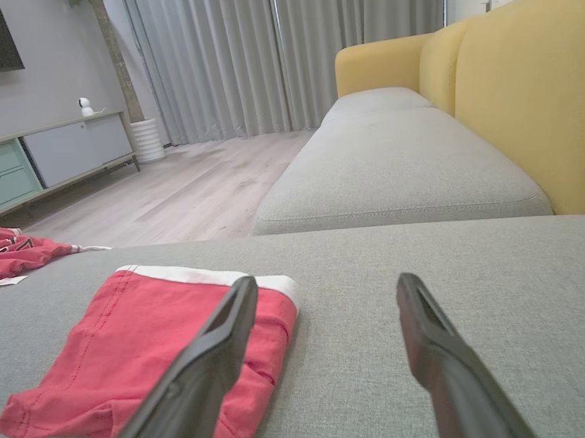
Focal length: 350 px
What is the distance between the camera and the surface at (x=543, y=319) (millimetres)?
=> 238 millimetres
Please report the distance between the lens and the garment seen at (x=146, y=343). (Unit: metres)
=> 0.247 metres
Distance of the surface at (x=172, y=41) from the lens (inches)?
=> 149.0 inches
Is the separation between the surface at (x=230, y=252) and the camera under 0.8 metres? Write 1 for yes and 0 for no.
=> 1
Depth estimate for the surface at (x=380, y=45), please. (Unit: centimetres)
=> 264.5 centimetres
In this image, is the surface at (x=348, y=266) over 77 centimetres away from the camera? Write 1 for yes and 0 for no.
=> 0
